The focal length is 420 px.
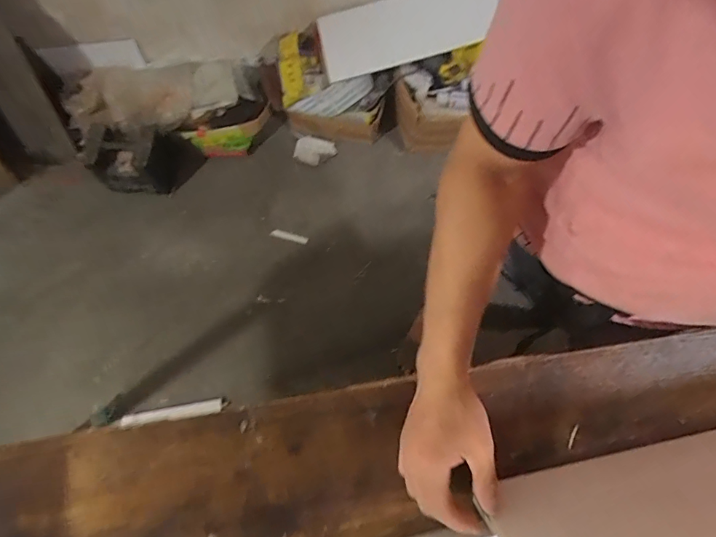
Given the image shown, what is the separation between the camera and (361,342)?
1.44 metres

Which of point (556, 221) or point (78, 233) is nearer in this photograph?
point (556, 221)

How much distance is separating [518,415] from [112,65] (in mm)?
1501

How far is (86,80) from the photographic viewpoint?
4.564 feet

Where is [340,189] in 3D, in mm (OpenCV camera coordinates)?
(-59, -273, 1464)

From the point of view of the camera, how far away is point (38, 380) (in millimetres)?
1188

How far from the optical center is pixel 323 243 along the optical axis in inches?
55.88

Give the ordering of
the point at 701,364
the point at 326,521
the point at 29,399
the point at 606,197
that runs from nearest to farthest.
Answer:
the point at 606,197 → the point at 326,521 → the point at 701,364 → the point at 29,399

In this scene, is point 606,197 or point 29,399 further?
point 29,399

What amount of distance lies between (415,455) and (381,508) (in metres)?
0.09

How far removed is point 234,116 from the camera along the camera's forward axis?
4.650 feet

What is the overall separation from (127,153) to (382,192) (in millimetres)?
820

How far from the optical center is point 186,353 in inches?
52.60

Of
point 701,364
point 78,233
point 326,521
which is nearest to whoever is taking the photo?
point 326,521

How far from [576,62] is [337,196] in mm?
1230

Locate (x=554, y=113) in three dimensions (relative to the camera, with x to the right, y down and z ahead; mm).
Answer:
(135, -106, 291)

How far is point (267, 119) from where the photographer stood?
146.1 centimetres

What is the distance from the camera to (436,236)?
42.8 cm

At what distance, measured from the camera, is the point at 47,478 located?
1.398 feet

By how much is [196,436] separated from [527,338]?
0.53 metres

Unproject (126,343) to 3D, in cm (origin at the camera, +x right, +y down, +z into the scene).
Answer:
(-67.8, 21.9, 124.2)

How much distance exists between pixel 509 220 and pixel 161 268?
1.45 m

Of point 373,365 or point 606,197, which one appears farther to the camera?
point 373,365
